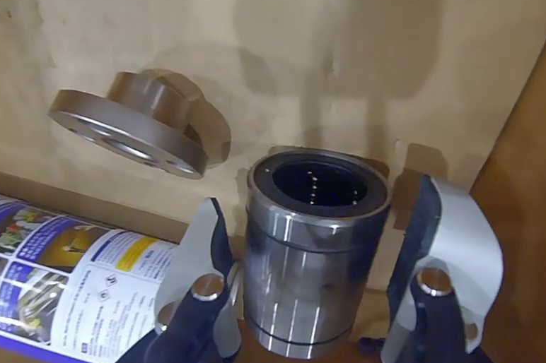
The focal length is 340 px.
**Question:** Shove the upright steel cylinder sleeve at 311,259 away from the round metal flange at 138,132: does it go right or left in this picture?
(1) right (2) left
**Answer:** 1

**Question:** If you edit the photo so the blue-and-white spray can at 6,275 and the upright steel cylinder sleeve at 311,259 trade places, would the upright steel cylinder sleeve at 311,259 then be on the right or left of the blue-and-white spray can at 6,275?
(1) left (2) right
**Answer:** 1

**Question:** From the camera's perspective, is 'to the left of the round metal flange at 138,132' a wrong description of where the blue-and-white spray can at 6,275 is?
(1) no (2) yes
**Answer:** 1

